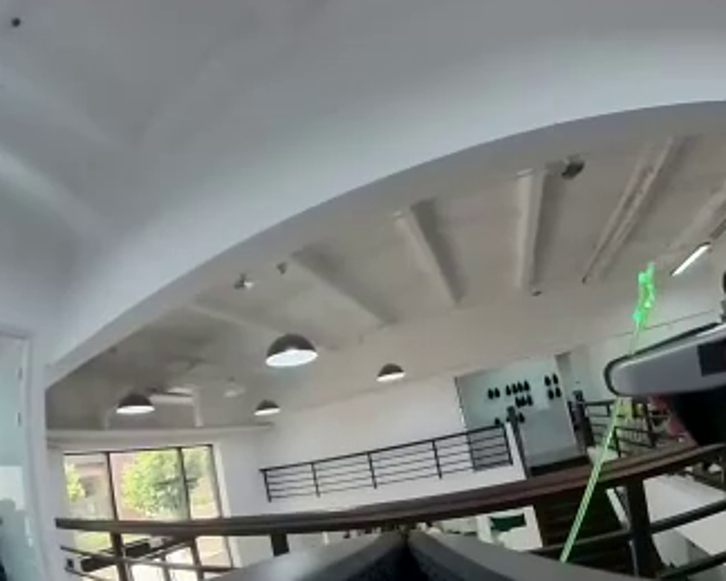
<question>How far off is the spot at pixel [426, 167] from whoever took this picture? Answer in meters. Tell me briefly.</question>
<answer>The distance from the camera to the spot at pixel [426, 167] is 1.256 meters.</answer>
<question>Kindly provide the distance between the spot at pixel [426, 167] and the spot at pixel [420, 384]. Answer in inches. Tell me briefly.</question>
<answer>distance from the spot at pixel [426, 167] to the spot at pixel [420, 384] is roughly 253.6 inches</answer>
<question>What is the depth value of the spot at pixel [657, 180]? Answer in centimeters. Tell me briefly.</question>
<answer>The depth of the spot at pixel [657, 180] is 334.9 centimeters.</answer>
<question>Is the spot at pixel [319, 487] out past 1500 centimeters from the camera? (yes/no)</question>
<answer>no</answer>
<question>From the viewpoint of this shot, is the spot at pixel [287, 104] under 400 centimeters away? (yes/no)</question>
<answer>yes</answer>
